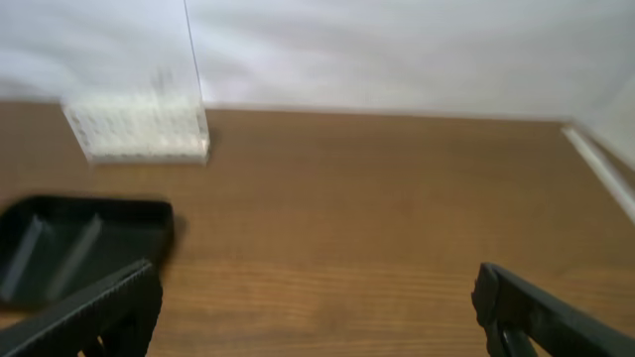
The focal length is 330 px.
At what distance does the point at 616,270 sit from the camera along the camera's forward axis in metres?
0.38

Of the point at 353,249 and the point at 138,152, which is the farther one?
the point at 138,152

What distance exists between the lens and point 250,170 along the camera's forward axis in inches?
19.56

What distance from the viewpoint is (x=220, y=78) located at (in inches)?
24.45

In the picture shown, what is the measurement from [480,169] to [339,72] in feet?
0.99

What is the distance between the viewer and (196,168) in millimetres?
494

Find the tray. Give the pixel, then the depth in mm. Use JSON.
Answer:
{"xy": [80, 243], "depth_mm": 366}

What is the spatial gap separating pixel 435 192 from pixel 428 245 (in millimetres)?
106

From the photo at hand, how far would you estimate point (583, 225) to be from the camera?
1.420 feet

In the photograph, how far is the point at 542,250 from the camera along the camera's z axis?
395mm

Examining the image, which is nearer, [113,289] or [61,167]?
[113,289]

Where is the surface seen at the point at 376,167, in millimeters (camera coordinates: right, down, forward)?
(96, -23, 515)

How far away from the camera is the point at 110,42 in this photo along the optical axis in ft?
1.89

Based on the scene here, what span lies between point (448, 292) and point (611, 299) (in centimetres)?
17.4

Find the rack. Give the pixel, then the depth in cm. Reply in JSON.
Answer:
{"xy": [139, 129], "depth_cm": 46.8}

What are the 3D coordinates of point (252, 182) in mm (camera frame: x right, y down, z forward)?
(-92, 2, 471)

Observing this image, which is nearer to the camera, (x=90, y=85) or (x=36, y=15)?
(x=36, y=15)

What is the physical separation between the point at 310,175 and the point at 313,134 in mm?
121

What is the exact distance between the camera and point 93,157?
0.49m
